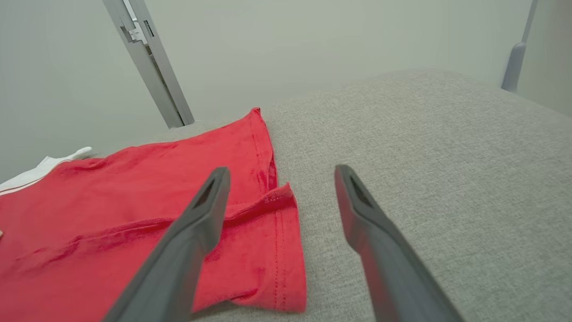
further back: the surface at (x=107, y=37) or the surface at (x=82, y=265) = the surface at (x=107, y=37)
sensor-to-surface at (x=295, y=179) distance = 0.244m
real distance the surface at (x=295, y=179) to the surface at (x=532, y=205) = 0.176m
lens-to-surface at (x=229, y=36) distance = 0.599m
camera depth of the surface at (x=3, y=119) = 0.601m
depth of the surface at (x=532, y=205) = 0.191m
